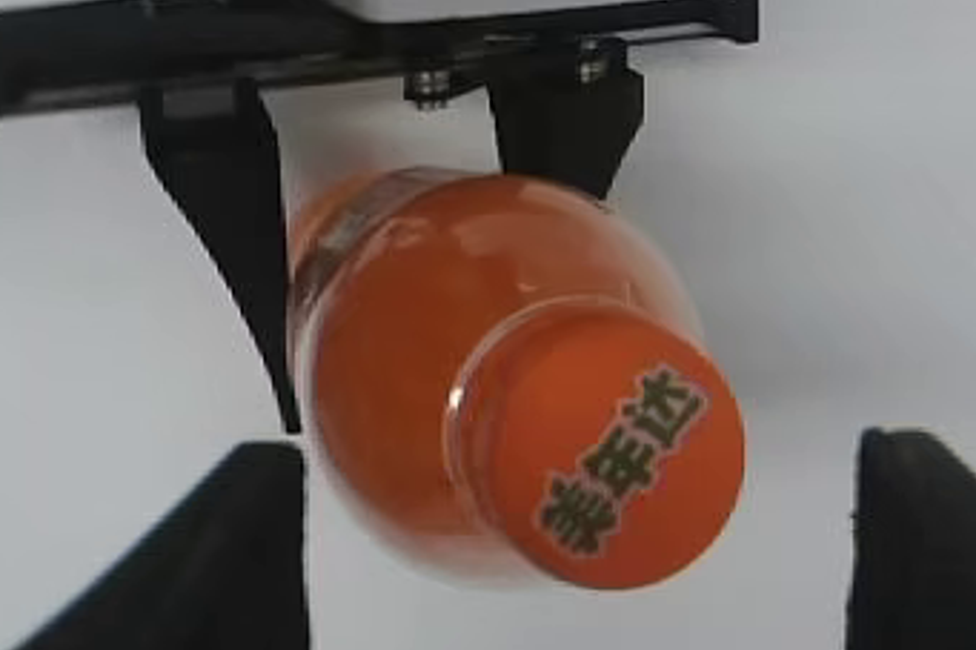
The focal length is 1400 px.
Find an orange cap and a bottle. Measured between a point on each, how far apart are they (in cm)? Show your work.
Orange cap: at (602, 433), depth ≈ 15.0 cm
Bottle: at (519, 405), depth ≈ 15.0 cm
Difference across the image ≈ 0.9 cm
Depth difference = 15.0 - 15.0 = 0.0 cm
Total distance = √(difference across the image² + depth difference²) = √(0.9² + 0.0²) = 0.9 cm
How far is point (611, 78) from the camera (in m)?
0.296
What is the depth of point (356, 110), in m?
0.377
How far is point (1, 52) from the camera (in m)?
0.263
